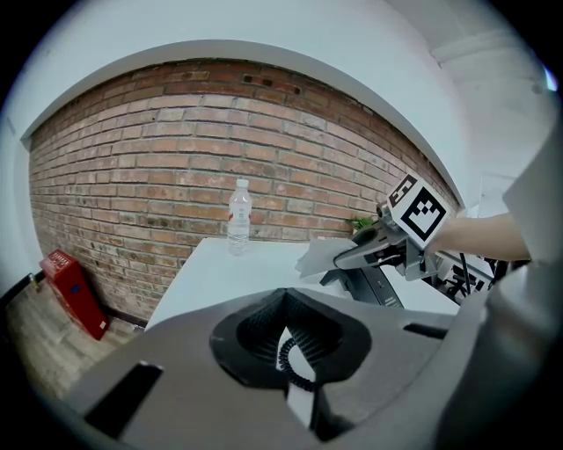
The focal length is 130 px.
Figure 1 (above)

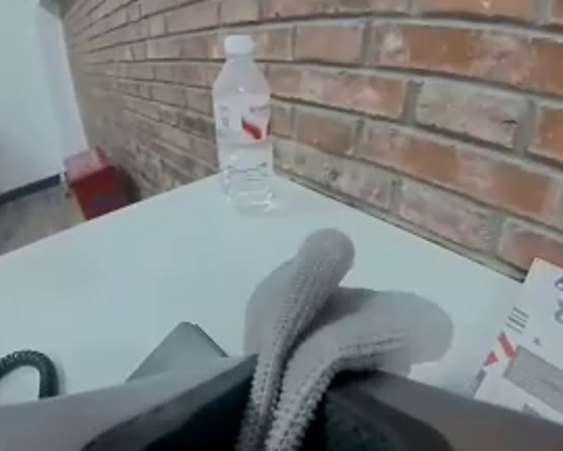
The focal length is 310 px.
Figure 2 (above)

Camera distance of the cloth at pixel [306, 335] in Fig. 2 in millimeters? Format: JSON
{"estimate_mm": 98}
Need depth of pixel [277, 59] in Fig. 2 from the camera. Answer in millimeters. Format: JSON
{"estimate_mm": 434}
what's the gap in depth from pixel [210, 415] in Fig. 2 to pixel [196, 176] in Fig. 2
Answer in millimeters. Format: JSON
{"estimate_mm": 728}
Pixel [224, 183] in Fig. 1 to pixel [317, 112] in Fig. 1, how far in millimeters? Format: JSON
{"estimate_mm": 467}
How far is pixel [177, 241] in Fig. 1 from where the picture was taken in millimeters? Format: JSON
{"estimate_mm": 453}
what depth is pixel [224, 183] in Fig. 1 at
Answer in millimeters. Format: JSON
{"estimate_mm": 441}
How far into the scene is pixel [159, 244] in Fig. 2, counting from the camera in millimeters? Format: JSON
{"estimate_mm": 378}
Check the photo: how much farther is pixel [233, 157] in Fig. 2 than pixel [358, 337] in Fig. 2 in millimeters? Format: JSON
{"estimate_mm": 285}
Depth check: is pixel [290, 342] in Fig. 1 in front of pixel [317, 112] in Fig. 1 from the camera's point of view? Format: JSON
{"estimate": true}
